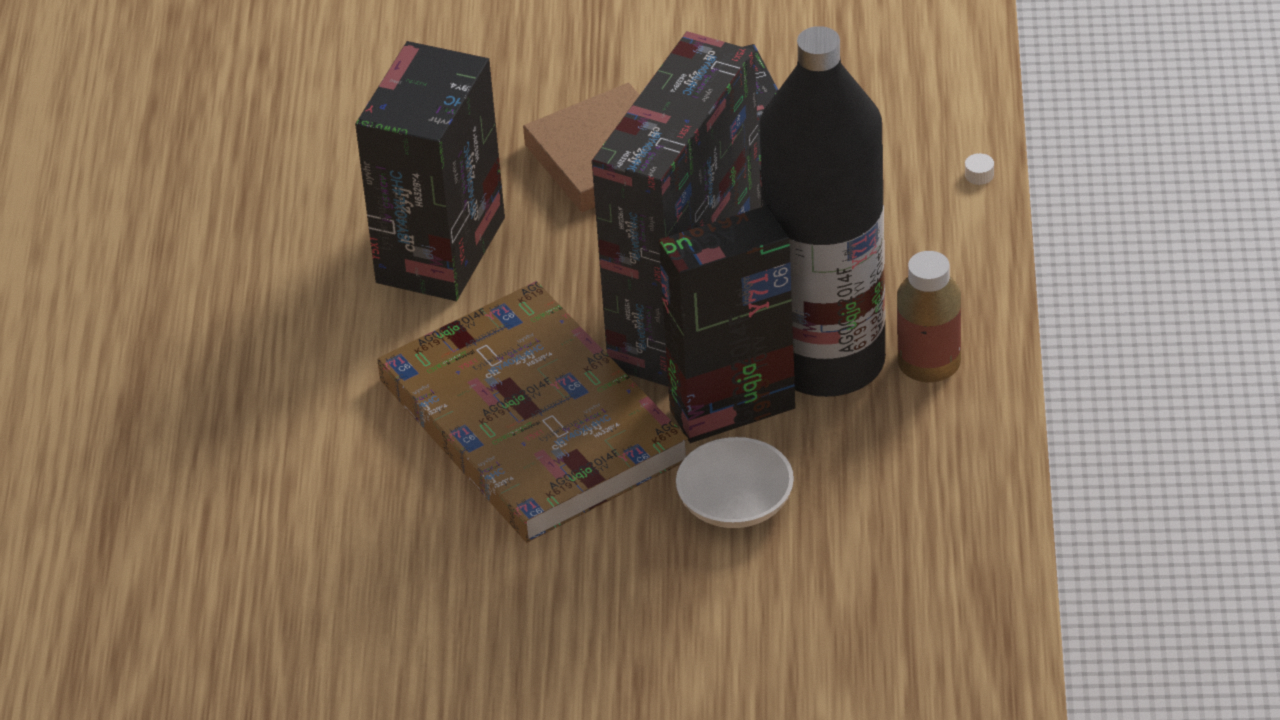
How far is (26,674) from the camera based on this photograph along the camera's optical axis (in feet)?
9.98

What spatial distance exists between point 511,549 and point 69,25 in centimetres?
71.7

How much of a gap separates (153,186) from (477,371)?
362mm

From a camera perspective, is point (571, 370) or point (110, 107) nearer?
point (571, 370)

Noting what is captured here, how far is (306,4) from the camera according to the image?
3555mm

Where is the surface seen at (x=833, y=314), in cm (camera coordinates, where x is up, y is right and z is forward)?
(3.3, 14.2, 314.0)

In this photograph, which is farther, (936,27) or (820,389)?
(936,27)

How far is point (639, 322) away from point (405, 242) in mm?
207

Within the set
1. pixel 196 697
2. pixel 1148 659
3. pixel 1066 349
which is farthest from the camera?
pixel 1066 349

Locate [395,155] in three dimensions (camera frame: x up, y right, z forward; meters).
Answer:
(0.153, -0.182, 3.203)

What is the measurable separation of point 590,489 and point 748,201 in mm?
274

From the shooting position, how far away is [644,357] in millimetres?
3204

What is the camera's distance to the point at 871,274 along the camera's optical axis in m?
3.13

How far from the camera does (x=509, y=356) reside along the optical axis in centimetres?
321.4

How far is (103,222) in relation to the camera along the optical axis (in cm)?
337.7

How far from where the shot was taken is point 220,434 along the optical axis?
126.12 inches

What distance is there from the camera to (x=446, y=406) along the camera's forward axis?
3.18 meters
